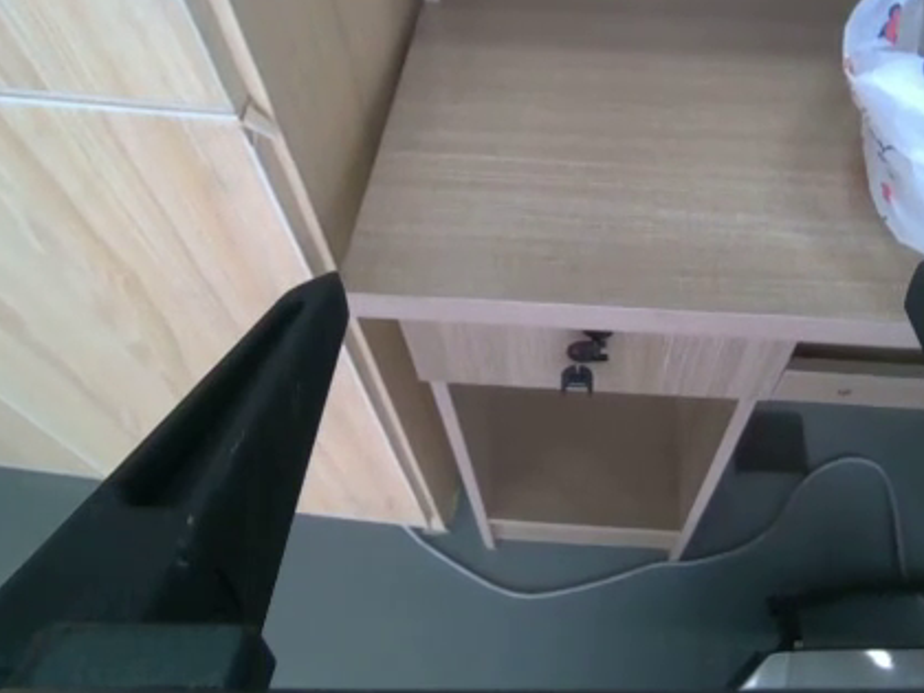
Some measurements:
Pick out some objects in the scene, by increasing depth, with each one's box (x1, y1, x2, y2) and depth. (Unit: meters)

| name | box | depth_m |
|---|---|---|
| black plastic part | [565, 332, 612, 365] | 0.517 |
| black plastic part | [561, 365, 594, 396] | 0.543 |
| wooden cabinet | [438, 385, 750, 557] | 1.056 |

